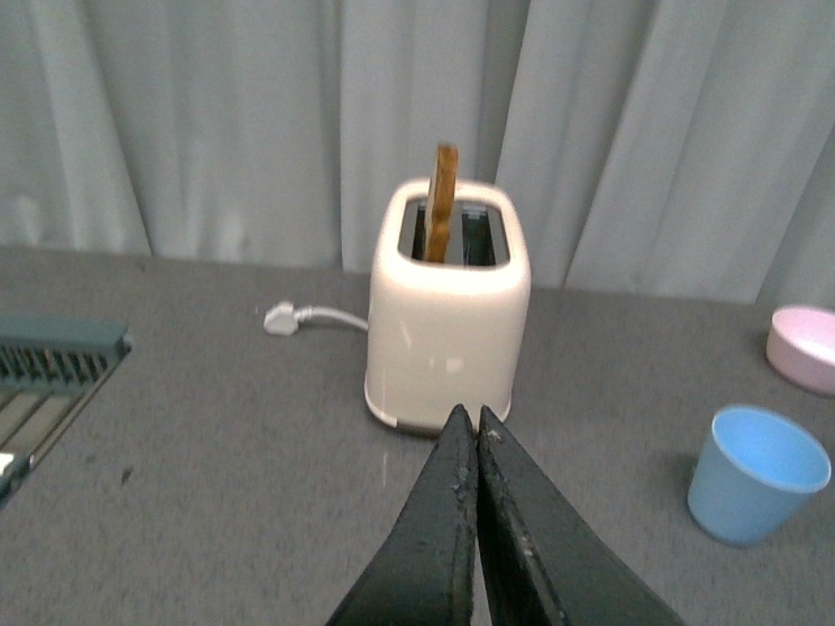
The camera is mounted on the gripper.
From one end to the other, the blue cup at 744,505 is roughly 10 centimeters.
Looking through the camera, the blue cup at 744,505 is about 37 centimeters away.
